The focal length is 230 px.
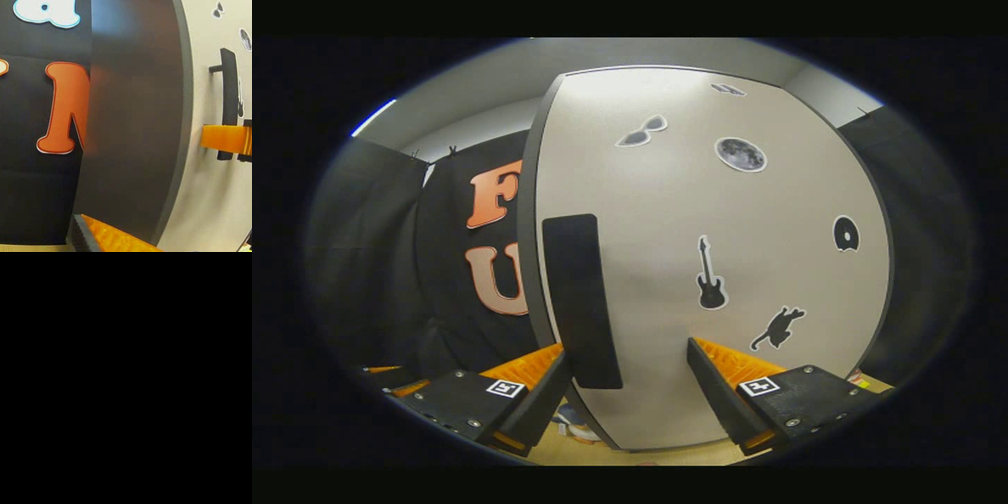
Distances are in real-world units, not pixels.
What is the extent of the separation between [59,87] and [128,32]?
0.322 metres

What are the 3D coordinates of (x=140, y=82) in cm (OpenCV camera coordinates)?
(2.6, -7.7, 36.1)

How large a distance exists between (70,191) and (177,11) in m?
0.618

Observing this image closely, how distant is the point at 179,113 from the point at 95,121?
10.71 inches

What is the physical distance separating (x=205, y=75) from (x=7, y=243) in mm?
769

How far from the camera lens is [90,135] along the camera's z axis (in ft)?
1.727

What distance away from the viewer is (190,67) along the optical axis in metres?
0.276

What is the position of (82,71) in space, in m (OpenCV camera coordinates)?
(-0.123, -0.189, 0.661)

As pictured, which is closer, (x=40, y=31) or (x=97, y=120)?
(x=97, y=120)

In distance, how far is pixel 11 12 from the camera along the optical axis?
57.5 centimetres

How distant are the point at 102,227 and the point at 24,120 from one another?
21.28 inches

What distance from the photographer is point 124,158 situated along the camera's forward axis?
0.384 meters

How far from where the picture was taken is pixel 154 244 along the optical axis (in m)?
0.282

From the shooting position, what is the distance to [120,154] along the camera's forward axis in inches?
15.70

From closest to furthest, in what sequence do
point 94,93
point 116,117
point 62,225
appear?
1. point 116,117
2. point 94,93
3. point 62,225

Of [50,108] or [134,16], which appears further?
[50,108]

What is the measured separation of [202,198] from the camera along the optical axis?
29.8 cm

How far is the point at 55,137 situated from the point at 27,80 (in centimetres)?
20.6

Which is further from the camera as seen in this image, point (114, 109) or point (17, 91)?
point (17, 91)

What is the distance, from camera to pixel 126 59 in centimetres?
40.1

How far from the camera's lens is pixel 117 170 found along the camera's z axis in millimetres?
399

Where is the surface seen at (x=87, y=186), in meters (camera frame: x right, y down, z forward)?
(-0.080, 0.156, 0.505)

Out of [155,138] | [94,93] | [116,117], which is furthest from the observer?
[94,93]
